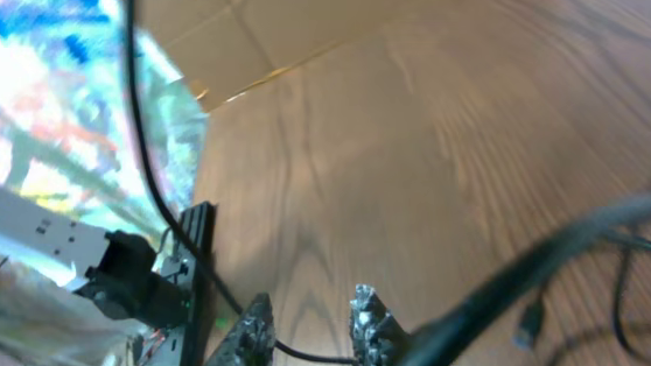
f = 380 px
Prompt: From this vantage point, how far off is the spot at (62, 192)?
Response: 111.4 cm

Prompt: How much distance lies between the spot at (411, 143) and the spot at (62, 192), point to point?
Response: 109.0 cm

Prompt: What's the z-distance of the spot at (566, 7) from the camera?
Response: 60.3 cm

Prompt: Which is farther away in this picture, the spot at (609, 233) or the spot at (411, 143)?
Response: the spot at (411, 143)

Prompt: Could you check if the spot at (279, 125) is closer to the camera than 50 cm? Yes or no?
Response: no

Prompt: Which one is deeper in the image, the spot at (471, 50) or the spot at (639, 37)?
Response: the spot at (471, 50)

